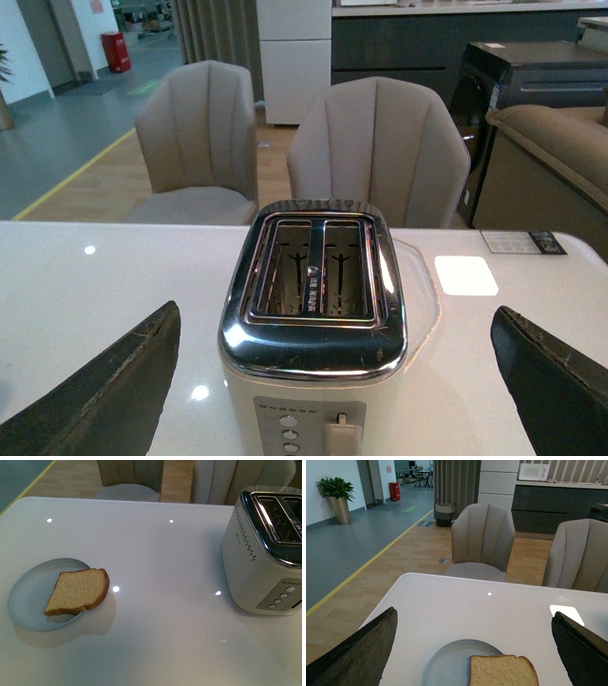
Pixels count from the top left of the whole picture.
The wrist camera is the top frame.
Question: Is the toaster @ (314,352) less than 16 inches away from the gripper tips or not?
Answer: Yes.

